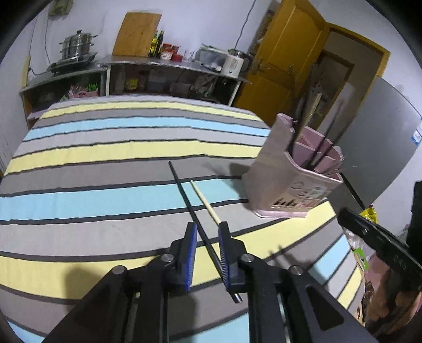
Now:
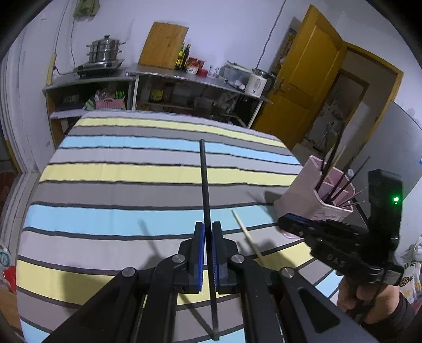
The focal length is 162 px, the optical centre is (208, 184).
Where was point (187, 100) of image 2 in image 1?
[163, 86]
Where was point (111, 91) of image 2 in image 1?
[84, 84]
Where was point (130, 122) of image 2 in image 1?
[89, 107]
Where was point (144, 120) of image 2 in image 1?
[103, 104]
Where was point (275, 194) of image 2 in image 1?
[242, 166]
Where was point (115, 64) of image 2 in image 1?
[87, 57]
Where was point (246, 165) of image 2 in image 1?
[209, 136]
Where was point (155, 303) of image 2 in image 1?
on the gripper
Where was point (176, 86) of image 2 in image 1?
[150, 74]
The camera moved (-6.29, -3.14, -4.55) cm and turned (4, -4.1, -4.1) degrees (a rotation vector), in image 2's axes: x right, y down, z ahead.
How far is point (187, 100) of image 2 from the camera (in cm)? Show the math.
In image 1: (163, 86)
Lens distortion: too large to triangulate
Depth by eye ≈ 135.6 cm
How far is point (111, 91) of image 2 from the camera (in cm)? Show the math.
In image 1: (84, 84)
Lens distortion: too large to triangulate
Depth by eye ≈ 84.6 cm
